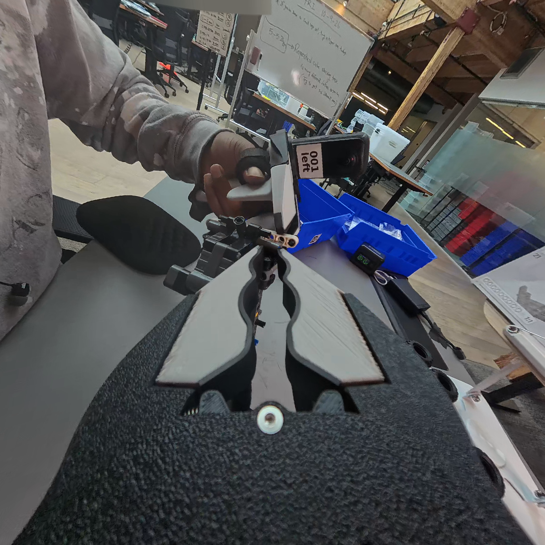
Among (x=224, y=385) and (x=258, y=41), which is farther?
(x=258, y=41)

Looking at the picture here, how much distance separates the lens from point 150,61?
350.3cm

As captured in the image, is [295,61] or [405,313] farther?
[295,61]

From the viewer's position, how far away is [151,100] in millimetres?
306

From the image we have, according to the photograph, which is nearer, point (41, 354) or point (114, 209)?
point (41, 354)

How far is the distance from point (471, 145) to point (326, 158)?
20.833 ft

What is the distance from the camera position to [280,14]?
5.767 feet

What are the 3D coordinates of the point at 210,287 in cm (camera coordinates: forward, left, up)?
(10.0, 2.7, -0.6)

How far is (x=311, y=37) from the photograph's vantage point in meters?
1.839

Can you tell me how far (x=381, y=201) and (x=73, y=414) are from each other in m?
5.530

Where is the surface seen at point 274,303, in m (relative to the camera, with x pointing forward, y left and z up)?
(0.400, -0.003, -0.053)

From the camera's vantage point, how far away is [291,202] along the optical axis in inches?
7.19

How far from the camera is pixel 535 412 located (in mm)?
1756

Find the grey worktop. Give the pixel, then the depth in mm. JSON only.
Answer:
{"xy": [87, 308], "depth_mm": 264}

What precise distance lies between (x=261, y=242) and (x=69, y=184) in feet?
5.995

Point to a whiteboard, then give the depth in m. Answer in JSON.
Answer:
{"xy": [308, 53], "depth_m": 1.897}

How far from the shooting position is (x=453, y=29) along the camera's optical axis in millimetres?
3769

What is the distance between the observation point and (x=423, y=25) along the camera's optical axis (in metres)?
4.442

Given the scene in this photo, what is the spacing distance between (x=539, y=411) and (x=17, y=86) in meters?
3.054
